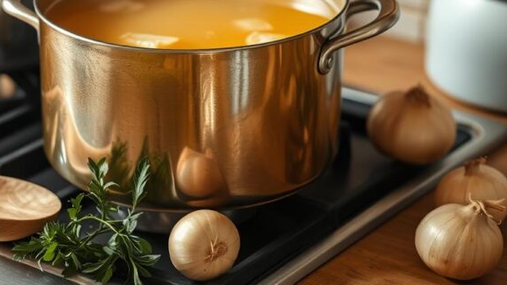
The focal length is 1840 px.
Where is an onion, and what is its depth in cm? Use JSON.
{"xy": [460, 239], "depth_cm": 141.8}
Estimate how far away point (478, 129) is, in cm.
165.3
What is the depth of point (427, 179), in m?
1.57
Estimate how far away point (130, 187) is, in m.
1.44
